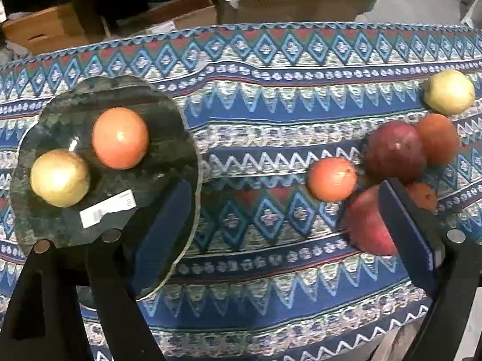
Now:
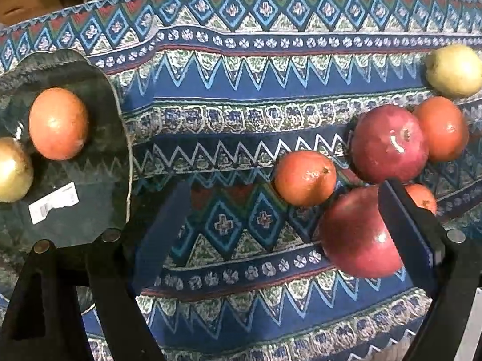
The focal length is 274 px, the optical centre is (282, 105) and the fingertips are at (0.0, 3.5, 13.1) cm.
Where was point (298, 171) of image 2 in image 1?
[325, 175]
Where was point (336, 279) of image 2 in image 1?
[359, 263]
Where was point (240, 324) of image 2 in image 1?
[283, 301]
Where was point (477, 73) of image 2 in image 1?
[467, 93]
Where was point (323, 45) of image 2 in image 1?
[339, 76]
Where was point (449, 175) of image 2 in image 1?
[448, 179]
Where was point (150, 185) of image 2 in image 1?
[207, 188]
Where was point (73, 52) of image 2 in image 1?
[131, 78]
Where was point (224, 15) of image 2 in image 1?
[259, 53]
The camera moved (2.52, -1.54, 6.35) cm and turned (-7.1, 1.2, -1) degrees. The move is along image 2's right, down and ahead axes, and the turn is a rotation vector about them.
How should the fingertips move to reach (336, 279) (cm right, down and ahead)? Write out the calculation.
Match in image 1: (359, 263)
Lens distortion: large, but it has little effect on this depth
With the camera's turn undone = (359, 263) rotated by (7.1, -1.2, 1) degrees = (346, 221)
Disparity in y = 221 - 279 = -58 px
Pixels from centre = 221 - 105 = 116 px
Depth = (focal length × move down - pixels from centre × move ahead) / disparity = (274 × (-1.54) - 116 × 6.35) / (-58) = (-421.96 - 736.6) / (-58) = -1158.56 / (-58) = 20.0 cm
Right of the camera ≈ 4.7 cm
Down from the camera ≈ 15.3 cm
Offset = (right, down, depth) - fingertips = (4.7, 15.3, 20.0) - (0.0, 3.5, 13.1) = (4.7, 11.8, 6.9) cm
If I closed now, would that point be between the fingertips? no
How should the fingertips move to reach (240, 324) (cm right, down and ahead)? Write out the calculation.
Match in image 1: (283, 301)
Lens distortion: too large to triangulate
Depth ≈ 15.6 cm
Right of the camera ≈ -3.2 cm
Down from the camera ≈ 16.6 cm
Offset = (right, down, depth) - fingertips = (-3.2, 16.6, 15.6) - (0.0, 3.5, 13.1) = (-3.2, 13.1, 2.5) cm
If I closed now, would that point be between the fingertips? no
